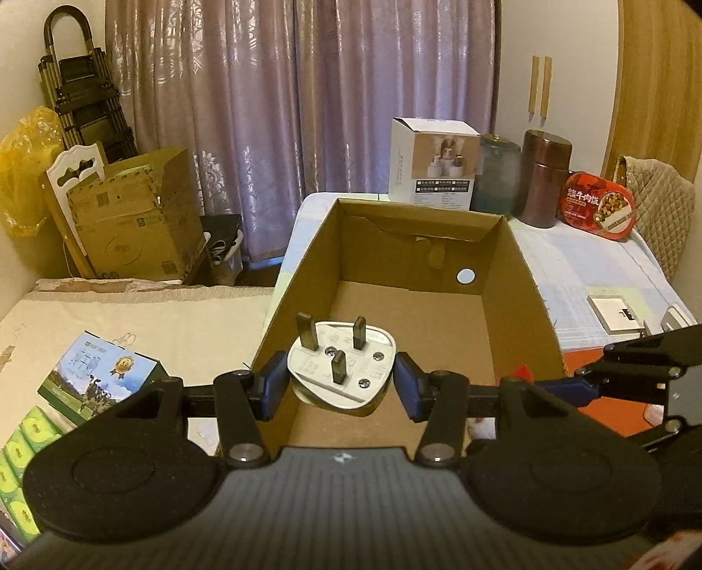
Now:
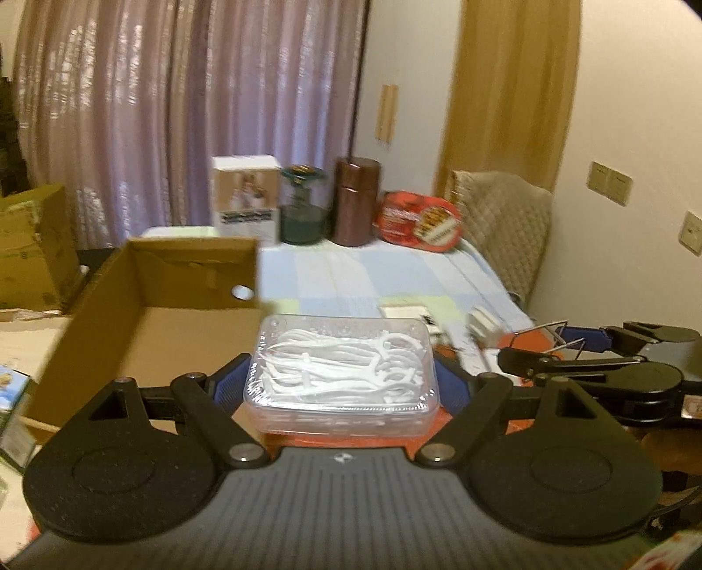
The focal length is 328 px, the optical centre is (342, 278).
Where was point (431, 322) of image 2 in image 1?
[631, 316]
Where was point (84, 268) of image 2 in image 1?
[207, 235]
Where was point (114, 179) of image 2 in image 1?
[236, 144]
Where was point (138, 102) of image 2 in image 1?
[260, 65]
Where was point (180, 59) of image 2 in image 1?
[306, 20]
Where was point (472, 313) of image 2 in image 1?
[670, 310]
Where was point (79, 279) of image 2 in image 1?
[203, 247]
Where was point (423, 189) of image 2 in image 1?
[590, 170]
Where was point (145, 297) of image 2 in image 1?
[343, 270]
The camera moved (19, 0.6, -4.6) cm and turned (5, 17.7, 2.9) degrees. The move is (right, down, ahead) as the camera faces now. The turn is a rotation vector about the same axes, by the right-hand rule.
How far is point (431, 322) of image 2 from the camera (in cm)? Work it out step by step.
In image 1: (631, 316)
Lens distortion: too large to triangulate
Depth by eye ~ 53.9 cm
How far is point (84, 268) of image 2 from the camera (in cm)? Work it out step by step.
In image 1: (207, 235)
Lens distortion: too large to triangulate
Depth by eye ~ 108.5 cm
